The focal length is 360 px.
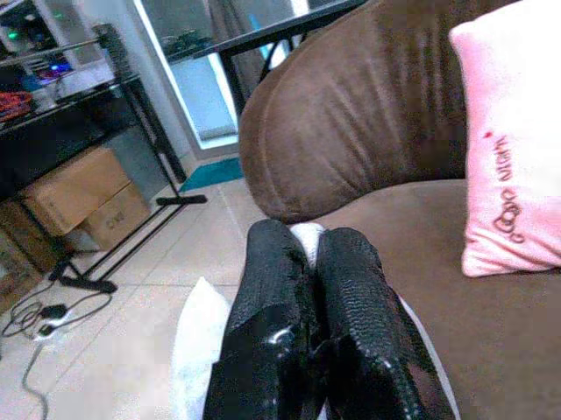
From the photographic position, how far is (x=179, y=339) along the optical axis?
0.556m

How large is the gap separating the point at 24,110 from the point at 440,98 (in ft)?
4.493

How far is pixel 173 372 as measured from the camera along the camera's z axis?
0.525 metres

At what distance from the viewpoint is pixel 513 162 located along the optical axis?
1.348ft

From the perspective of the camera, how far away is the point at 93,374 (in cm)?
107.4

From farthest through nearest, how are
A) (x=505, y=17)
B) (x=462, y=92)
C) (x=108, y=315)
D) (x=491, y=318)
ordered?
1. (x=108, y=315)
2. (x=462, y=92)
3. (x=505, y=17)
4. (x=491, y=318)

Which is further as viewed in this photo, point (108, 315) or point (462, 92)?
point (108, 315)

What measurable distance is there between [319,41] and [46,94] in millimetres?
1515

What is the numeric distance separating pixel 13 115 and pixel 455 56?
4.601ft

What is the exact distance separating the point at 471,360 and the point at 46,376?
1286 mm

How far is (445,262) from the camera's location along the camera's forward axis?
462 mm

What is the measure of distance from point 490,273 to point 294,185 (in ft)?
1.180

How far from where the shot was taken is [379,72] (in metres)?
0.671

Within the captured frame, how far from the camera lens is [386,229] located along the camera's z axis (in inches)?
22.42

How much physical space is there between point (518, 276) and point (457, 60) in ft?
1.262

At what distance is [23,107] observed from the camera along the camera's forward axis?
4.065 feet

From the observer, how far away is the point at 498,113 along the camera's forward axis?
446 millimetres

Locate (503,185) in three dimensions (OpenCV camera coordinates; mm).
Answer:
(258, -26, 411)

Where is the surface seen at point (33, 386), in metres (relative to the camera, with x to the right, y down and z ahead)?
(-0.782, 0.563, 1.116)

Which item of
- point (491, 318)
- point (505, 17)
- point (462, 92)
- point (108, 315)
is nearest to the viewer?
point (491, 318)

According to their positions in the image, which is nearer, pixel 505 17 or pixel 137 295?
pixel 505 17

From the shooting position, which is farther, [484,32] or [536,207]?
[484,32]

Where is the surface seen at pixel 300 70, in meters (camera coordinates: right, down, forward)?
(0.035, -0.263, 0.677)
